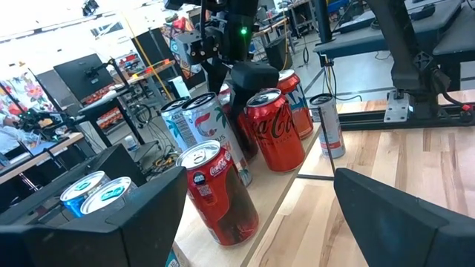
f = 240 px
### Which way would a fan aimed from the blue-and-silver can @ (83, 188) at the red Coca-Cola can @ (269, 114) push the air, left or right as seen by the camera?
right

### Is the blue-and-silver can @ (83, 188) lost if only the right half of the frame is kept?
yes

